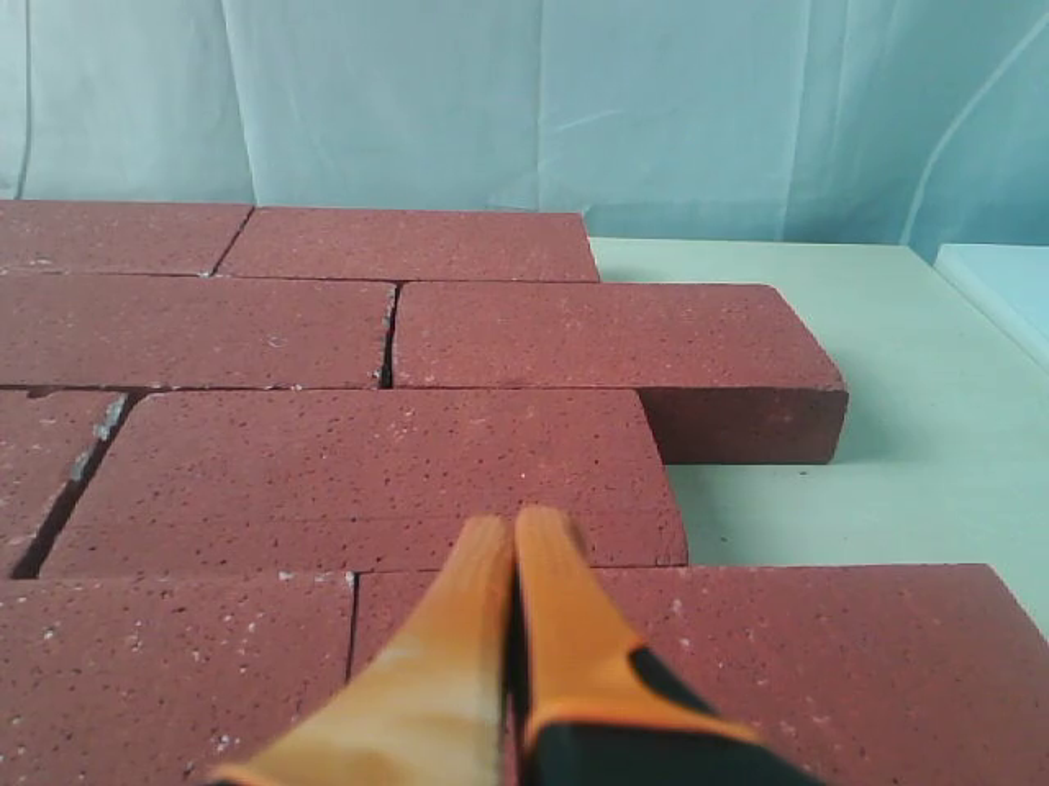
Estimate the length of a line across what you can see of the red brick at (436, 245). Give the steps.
Real size ≈ 23.1 cm
Edge pixels: (237, 242), (589, 248)
Size in the image = sqrt((589 - 237)^2 + (248 - 242)^2) = 352 px
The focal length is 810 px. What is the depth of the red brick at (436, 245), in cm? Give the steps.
Depth = focal length * real size / size in the image = 810 * 23.1 / 352 = 53.2 cm
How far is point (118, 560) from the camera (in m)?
0.29
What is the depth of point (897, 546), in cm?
39.0
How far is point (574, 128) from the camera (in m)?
0.68
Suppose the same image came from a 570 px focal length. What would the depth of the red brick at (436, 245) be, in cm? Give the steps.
Depth = focal length * real size / size in the image = 570 * 23.1 / 352 = 37.4 cm
